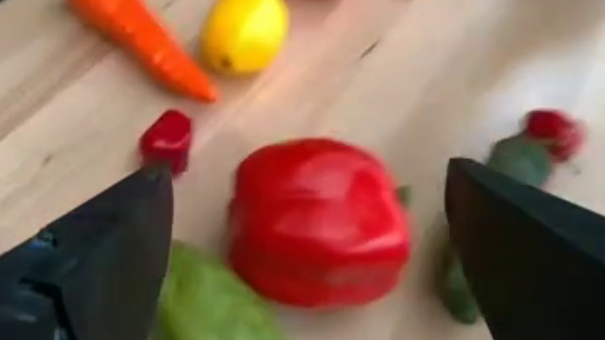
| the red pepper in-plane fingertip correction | 2.0 centimetres to the right, 7.9 centimetres down. |
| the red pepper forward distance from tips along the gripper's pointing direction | 10.7 centimetres. |
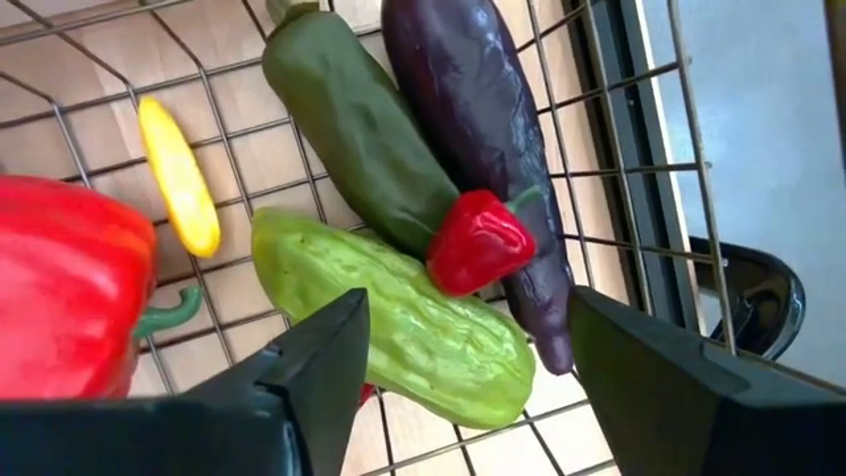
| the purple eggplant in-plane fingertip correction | 1.2 centimetres to the right, 3.3 centimetres up. |
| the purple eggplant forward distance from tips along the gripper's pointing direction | 6.0 centimetres. |
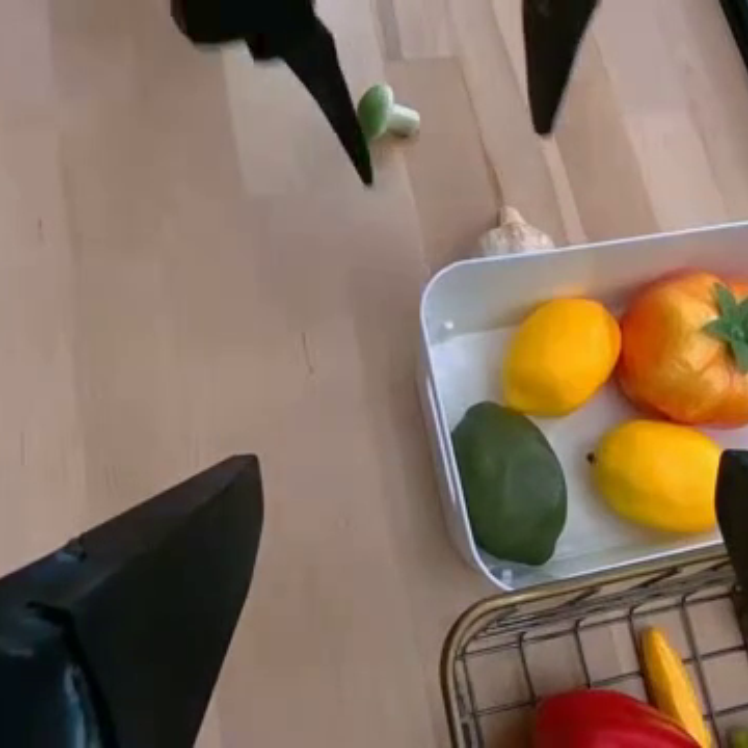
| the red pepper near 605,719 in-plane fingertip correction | 6.4 centimetres to the right, 16.6 centimetres down. |
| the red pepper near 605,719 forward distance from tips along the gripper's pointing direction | 10.5 centimetres. |
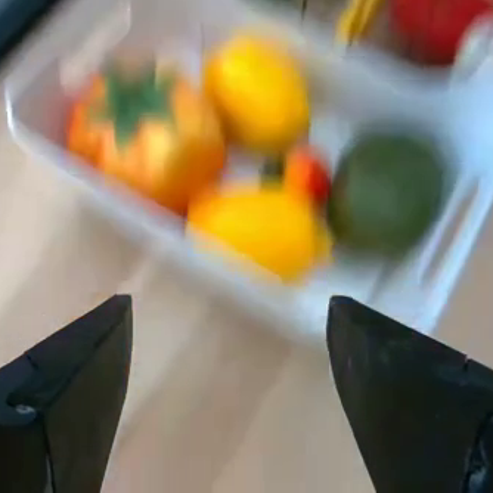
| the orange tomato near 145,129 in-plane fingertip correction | 3.1 centimetres to the left, 2.6 centimetres up. |
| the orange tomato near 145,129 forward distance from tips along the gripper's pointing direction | 11.9 centimetres. |
